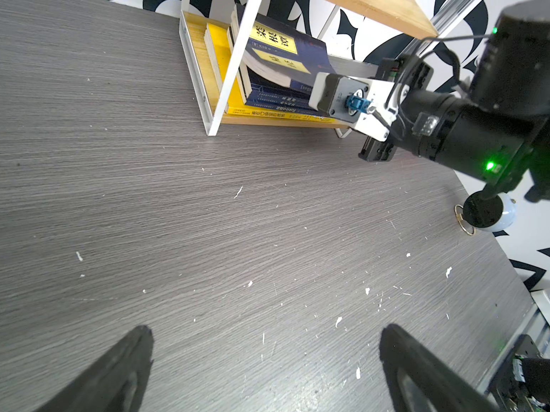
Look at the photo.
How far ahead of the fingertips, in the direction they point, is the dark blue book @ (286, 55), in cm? Around 36.4 centimeters to go.
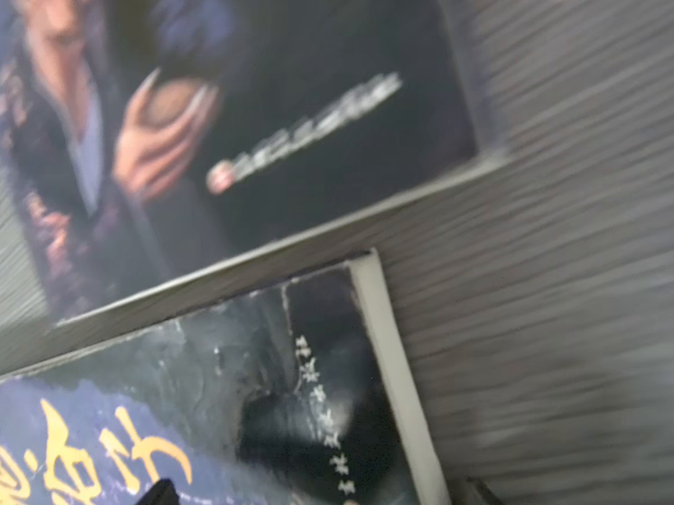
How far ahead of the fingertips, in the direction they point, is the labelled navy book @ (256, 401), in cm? Around 1.1 centimeters to go.
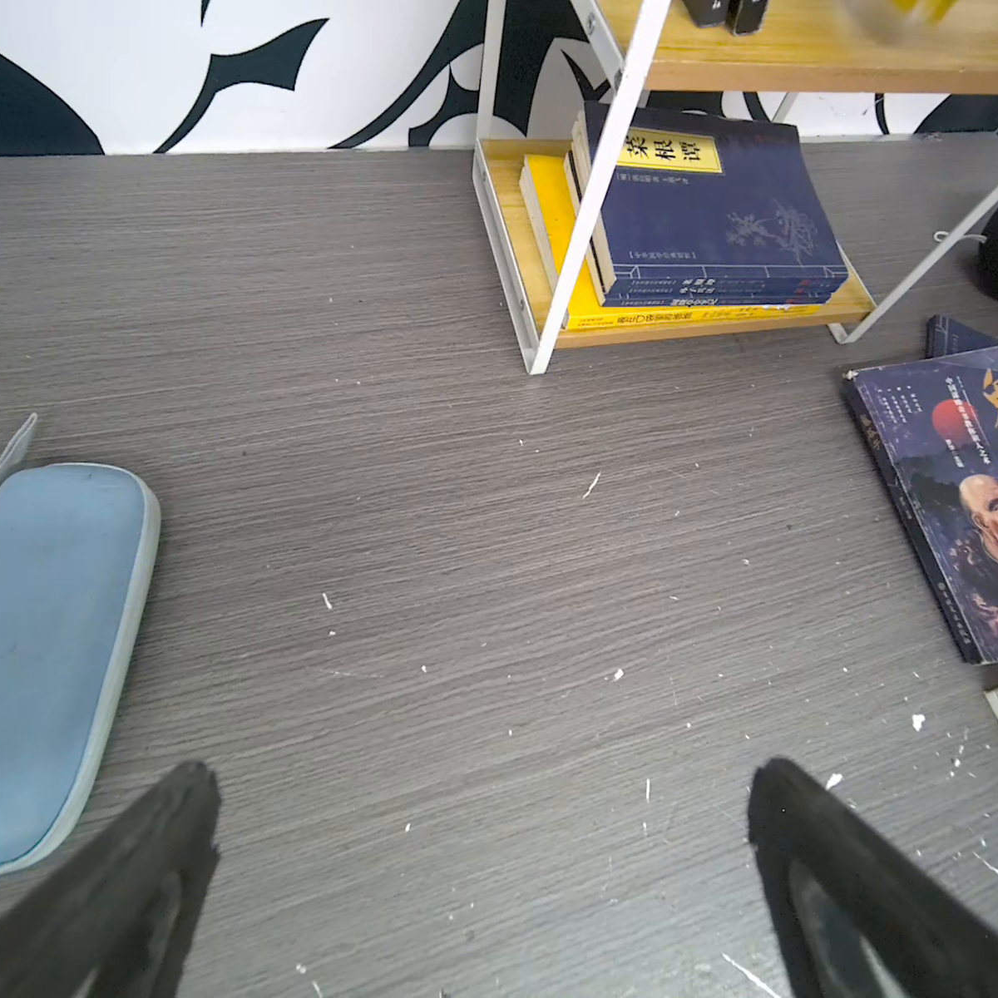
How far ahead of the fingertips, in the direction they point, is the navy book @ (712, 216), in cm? Around 37.1 centimeters to go.
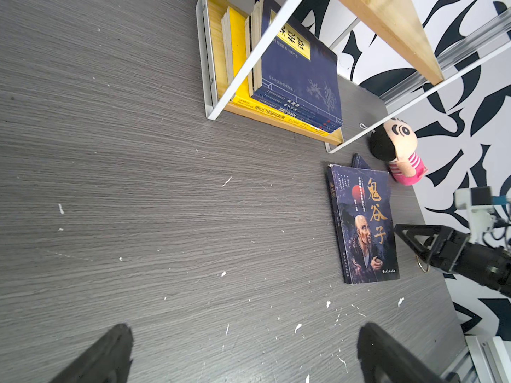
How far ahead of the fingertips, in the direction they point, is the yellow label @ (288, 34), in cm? Around 36.9 centimeters to go.
